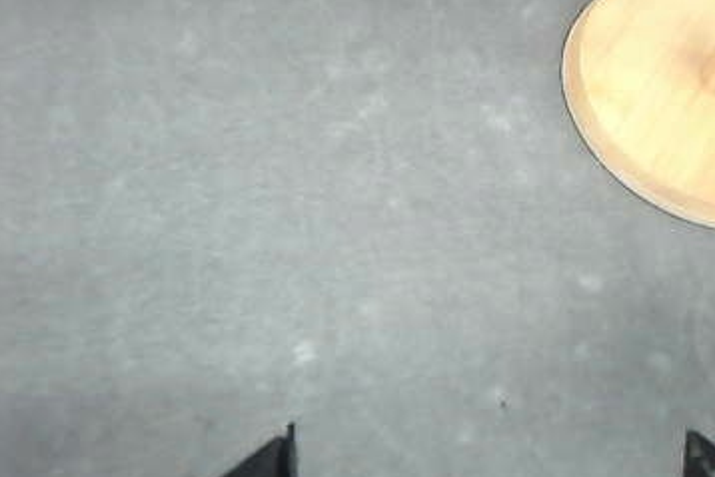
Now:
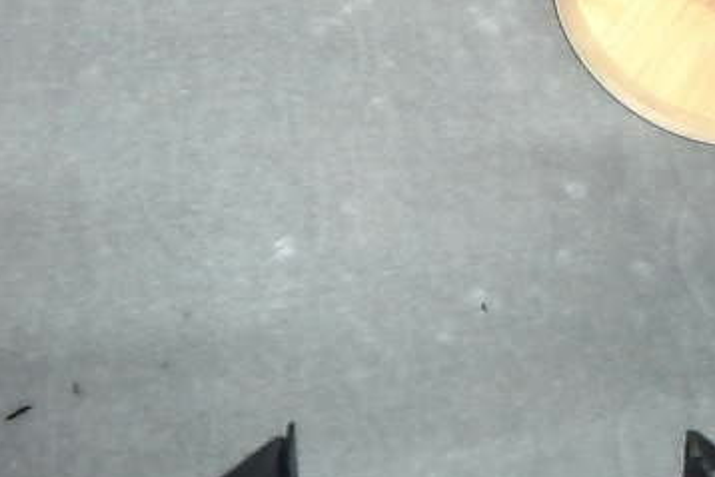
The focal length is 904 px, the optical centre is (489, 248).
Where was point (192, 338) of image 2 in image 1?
[214, 448]
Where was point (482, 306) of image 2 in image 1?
[501, 405]
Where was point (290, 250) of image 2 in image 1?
[310, 355]
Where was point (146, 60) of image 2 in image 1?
[169, 171]
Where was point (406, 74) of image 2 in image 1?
[421, 174]
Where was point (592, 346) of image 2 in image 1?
[613, 443]
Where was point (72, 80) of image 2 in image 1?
[97, 194]
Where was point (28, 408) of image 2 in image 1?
out of view
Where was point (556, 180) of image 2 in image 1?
[572, 274]
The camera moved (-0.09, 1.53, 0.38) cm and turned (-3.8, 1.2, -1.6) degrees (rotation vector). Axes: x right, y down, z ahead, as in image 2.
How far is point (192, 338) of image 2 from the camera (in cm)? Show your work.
Same point in image 1: (214, 448)
Lens distortion: small
Without the rotation = (214, 448) rotated by (3.8, -1.2, 1.6) degrees = (192, 379)
Parallax in y = 379 - 338 = 41 px
Pixels from centre = 379 - 248 = 131 px
Depth = (focal length · move down - pixels from centre · move ahead) / parallax = (904 · 1.53 - 131 · 0.38) / 41 = (1383.12 - 49.78) / 41 = 1333.34 / 41 = 32.5 cm
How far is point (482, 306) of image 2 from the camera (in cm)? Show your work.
Same point in image 1: (501, 405)
Lens distortion: small
Without the rotation = (501, 405) rotated by (3.8, -1.2, 1.6) degrees = (479, 344)
Parallax in y = 344 - 306 = 38 px
Pixels from centre = 344 - 248 = 96 px
Depth = (focal length · move down - pixels from centre · move ahead) / parallax = (904 · 1.53 - 96 · 0.38) / 38 = (1383.12 - 36.48) / 38 = 1346.64 / 38 = 35.4 cm
